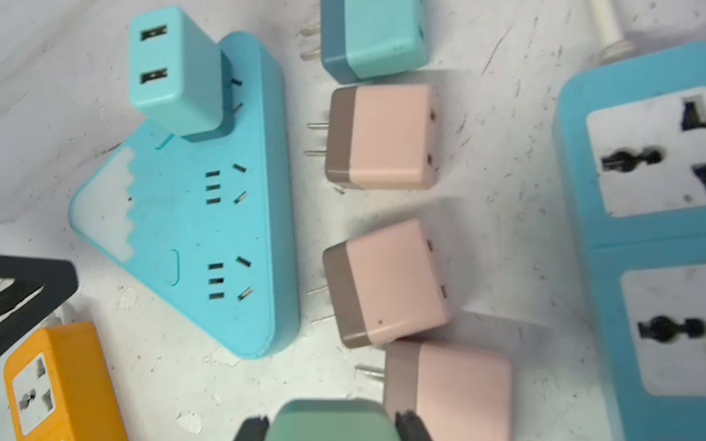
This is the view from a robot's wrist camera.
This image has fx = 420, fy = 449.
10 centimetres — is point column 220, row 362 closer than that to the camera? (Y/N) N
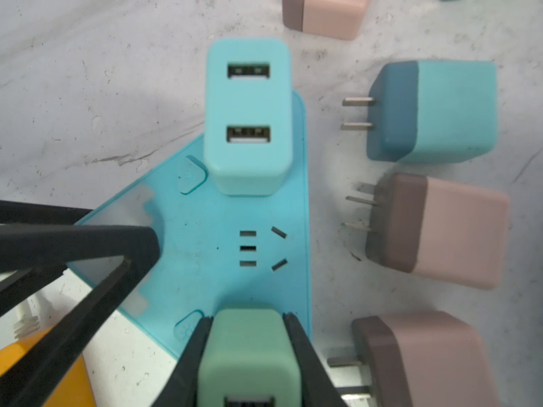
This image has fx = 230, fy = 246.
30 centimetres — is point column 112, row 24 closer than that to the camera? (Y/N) Y
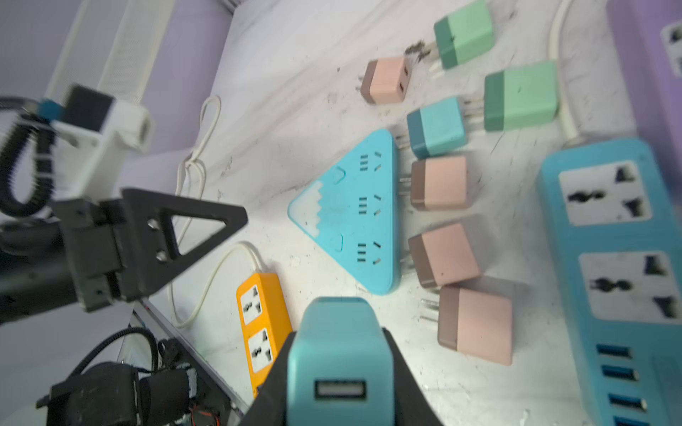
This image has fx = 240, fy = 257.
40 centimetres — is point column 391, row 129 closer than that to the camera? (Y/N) Y
